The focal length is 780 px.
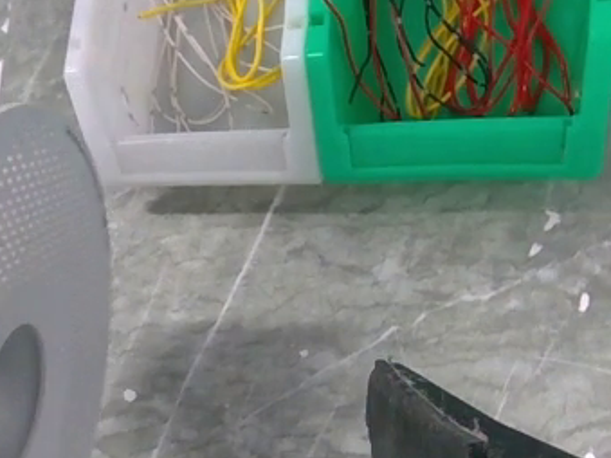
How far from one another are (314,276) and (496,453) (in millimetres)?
308

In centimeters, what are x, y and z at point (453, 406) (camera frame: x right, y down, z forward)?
(2.1, 2.6, 11.5)

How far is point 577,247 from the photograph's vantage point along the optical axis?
37.8 centimetres

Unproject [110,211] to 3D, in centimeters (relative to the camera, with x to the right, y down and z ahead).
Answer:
(-11.3, -1.0, 44.1)

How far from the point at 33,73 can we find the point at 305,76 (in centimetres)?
21.7

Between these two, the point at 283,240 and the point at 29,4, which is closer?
the point at 283,240

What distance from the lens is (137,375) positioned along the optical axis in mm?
411

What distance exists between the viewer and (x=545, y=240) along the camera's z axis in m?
0.38

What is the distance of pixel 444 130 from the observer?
1.177 ft

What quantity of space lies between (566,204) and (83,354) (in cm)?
23.5

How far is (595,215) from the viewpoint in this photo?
380mm

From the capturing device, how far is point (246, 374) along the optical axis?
39.7 cm

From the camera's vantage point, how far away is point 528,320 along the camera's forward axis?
374mm

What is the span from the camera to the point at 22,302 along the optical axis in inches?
8.83

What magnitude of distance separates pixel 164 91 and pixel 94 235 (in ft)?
0.63

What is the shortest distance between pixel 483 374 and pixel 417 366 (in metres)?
0.03

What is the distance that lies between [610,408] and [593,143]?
11.4 centimetres

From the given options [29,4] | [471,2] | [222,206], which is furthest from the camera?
[29,4]

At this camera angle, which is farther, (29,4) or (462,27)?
(29,4)

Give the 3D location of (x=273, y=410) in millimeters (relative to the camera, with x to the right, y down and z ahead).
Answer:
(-17, 91, 389)

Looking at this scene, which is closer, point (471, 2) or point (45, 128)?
point (45, 128)

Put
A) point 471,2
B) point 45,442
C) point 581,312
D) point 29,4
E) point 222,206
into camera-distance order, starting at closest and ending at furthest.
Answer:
point 45,442 < point 581,312 < point 471,2 < point 222,206 < point 29,4

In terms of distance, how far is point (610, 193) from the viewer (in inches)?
15.01
